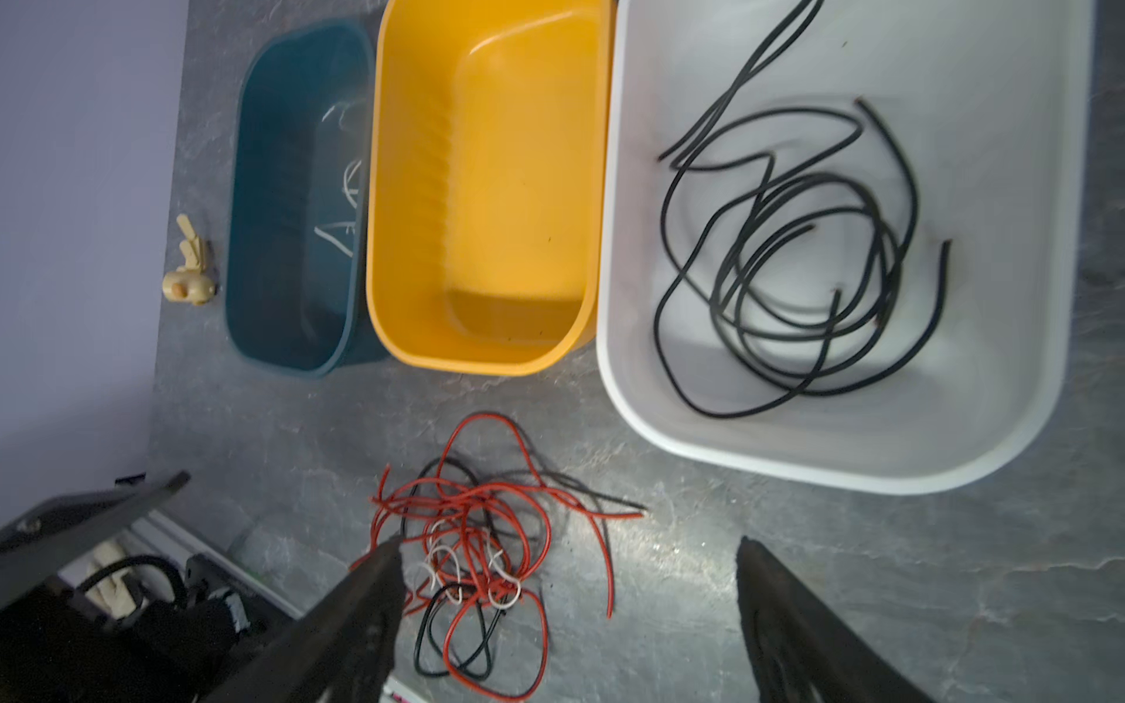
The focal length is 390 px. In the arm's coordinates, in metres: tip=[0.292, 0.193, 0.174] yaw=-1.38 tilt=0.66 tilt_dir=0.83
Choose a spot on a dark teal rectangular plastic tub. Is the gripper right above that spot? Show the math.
Dark teal rectangular plastic tub: at (299, 323)
Going straight down, the gripper lands at: (675, 438)
Error right in the image ≈ -0.347 m
Error up in the image ≈ 0.078 m
Image right, in the arm's axes = (cos(yaw), sin(yaw)) = (cos(-1.38), sin(-1.38)) = (0.190, -0.982)
Image up, in the arm's axes = (-sin(yaw), cos(yaw)) = (0.982, 0.190)
Move = error right × image right + error up × image up = -0.347 × (0.190, -0.982) + 0.078 × (0.982, 0.190) = (0.011, 0.356) m
Goal = tip + move = (0.292, 0.193) + (0.011, 0.356) = (0.303, 0.549) m
Length of the move = √(0.011² + 0.356²) = 0.356 m
Lined up (within 0.02 m)? 0.356 ≥ 0.02, so no
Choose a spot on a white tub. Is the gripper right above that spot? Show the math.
White tub: at (970, 74)
Going straight down, the gripper lands at: (675, 438)
Error right in the image ≈ 0.138 m
Error up in the image ≈ 0.168 m
Image right, in the arm's axes = (cos(yaw), sin(yaw)) = (cos(-1.38), sin(-1.38)) = (0.190, -0.982)
Image up, in the arm's axes = (-sin(yaw), cos(yaw)) = (0.982, 0.190)
Move = error right × image right + error up × image up = 0.138 × (0.190, -0.982) + 0.168 × (0.982, 0.190) = (0.191, -0.104) m
Goal = tip + move = (0.292, 0.193) + (0.191, -0.104) = (0.483, 0.089) m
Length of the move = √(0.191² + (-0.104)²) = 0.217 m
Lined up (within 0.02 m)? 0.217 ≥ 0.02, so no
